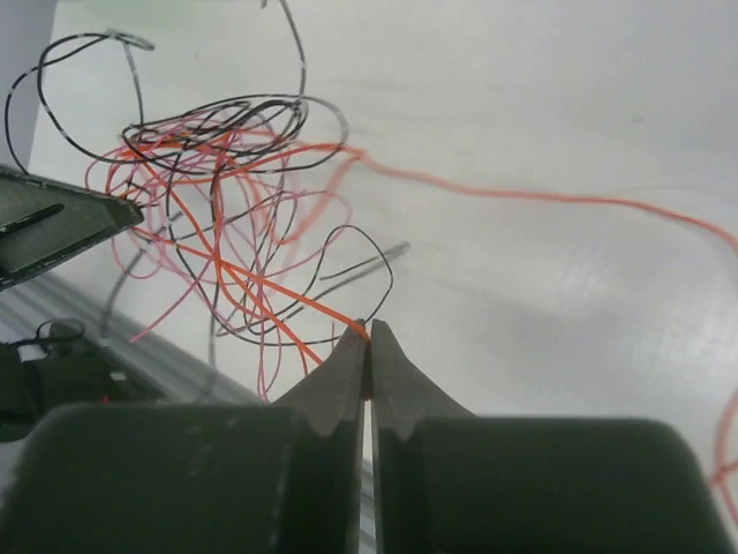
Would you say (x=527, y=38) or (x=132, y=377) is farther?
(x=132, y=377)

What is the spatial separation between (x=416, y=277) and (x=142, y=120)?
355 mm

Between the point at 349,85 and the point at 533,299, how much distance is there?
0.689 feet

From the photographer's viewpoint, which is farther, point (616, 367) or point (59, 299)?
point (59, 299)

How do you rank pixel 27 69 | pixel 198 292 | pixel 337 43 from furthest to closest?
pixel 27 69, pixel 198 292, pixel 337 43

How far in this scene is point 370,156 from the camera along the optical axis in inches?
13.14

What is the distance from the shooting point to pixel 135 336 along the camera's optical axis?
46.4 centimetres

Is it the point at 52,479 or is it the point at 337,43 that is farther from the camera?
the point at 337,43

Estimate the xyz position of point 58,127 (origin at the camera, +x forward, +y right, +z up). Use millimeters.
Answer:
(556, -387, 185)

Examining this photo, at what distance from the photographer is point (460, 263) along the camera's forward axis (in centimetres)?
29.7

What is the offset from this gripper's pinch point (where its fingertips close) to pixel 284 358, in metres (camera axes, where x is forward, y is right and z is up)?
(0.217, -0.068, -0.049)

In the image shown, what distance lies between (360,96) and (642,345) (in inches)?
10.01

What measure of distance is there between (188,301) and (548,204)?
32.6 centimetres

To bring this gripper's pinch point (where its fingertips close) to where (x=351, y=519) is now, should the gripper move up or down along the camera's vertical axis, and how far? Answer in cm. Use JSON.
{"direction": "down", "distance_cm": 2.5}

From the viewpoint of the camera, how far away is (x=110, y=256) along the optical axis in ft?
1.612

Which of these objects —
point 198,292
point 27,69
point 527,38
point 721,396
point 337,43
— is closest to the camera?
point 721,396

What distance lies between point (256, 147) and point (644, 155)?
292 mm

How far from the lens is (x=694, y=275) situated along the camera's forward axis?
0.235m

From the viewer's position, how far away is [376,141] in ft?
1.089

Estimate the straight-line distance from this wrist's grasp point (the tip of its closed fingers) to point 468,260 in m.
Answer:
0.162

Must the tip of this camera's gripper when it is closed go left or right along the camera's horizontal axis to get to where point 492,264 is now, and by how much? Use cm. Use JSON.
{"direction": "right", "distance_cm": 8.1}

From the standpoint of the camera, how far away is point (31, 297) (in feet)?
1.843

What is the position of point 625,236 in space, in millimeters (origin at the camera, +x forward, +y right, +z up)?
(251, 145, 23)

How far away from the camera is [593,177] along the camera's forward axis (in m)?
0.260

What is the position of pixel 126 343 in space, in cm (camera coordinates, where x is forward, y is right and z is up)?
(47.1, -25.6, -7.1)

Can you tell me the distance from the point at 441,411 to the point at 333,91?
1.069 ft

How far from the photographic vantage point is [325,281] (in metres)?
0.349
